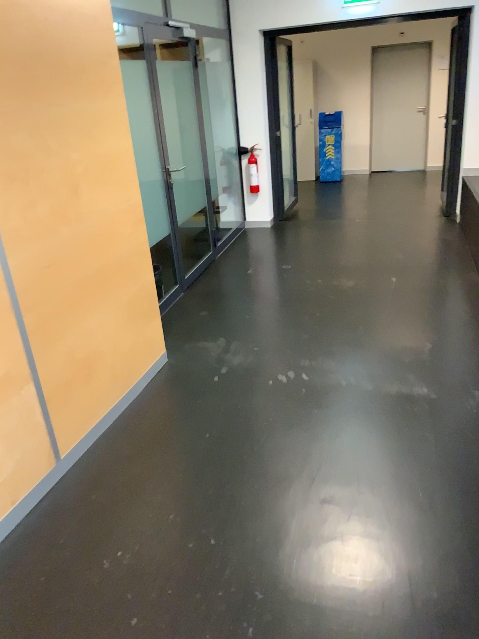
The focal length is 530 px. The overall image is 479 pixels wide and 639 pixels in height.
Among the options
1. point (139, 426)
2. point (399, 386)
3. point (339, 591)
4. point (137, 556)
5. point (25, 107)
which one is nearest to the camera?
point (339, 591)

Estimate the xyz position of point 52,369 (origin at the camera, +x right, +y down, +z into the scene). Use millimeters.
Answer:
(-783, 239, 2236)

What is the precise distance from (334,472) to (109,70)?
7.05ft

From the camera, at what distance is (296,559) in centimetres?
177

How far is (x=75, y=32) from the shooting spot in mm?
2336

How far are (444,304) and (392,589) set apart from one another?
2538 millimetres

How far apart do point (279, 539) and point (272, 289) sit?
2679mm

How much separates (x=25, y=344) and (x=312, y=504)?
1.26 meters

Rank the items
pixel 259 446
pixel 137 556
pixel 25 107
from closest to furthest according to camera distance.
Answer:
pixel 137 556 < pixel 25 107 < pixel 259 446

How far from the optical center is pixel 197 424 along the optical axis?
265 centimetres

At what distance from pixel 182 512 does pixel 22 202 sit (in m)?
1.33

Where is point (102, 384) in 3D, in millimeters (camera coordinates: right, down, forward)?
(-678, 358, 2648)

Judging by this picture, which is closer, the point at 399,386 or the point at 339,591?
the point at 339,591

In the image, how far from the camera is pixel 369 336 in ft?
11.2

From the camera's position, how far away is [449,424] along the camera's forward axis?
2475mm

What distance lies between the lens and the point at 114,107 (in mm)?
2648

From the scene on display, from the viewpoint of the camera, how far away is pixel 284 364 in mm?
3189

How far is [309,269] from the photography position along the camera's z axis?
473 centimetres

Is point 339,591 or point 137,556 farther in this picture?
point 137,556

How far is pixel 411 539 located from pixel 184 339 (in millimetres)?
2136

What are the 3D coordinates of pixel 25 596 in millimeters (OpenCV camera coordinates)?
(-680, 905, 1694)

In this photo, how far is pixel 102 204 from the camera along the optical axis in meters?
2.61

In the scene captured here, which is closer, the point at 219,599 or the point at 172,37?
the point at 219,599
